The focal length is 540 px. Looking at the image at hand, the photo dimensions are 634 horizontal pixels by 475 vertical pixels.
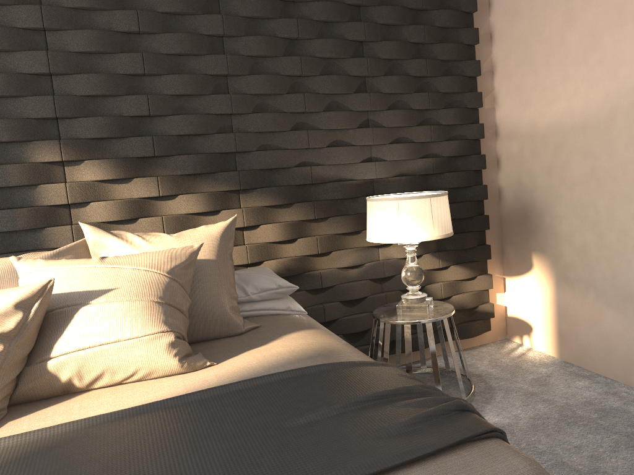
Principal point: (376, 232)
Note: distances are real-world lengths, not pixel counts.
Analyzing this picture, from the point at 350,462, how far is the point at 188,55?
7.50 ft

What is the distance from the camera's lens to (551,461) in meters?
2.24

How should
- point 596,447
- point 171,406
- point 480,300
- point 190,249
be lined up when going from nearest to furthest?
point 171,406 → point 190,249 → point 596,447 → point 480,300

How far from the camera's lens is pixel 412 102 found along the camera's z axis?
10.9 feet

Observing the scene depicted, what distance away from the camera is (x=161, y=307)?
1.82 metres

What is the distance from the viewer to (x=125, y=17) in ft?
8.52

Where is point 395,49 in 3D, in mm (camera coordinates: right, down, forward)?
(113, -1077, 3214)

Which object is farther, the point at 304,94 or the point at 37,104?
the point at 304,94

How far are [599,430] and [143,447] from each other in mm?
1987

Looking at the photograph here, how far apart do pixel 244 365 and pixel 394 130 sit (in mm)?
1885

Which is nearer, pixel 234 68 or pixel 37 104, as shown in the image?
pixel 37 104

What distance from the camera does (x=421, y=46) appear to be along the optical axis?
11.0 feet

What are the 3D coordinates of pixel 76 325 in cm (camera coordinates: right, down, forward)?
(-94, 29, 170)

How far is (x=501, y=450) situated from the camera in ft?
4.17

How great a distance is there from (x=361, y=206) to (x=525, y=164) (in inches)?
43.1

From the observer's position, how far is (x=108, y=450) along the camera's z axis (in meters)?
1.28

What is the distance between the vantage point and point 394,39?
10.7 feet

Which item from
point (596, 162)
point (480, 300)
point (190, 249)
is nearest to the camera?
point (190, 249)

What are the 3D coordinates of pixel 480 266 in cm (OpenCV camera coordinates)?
(69, 23, 362)

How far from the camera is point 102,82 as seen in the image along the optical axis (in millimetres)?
2561

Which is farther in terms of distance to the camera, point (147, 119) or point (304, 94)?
point (304, 94)

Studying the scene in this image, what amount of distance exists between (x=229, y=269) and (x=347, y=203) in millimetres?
1047

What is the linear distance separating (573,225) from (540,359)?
0.88 metres
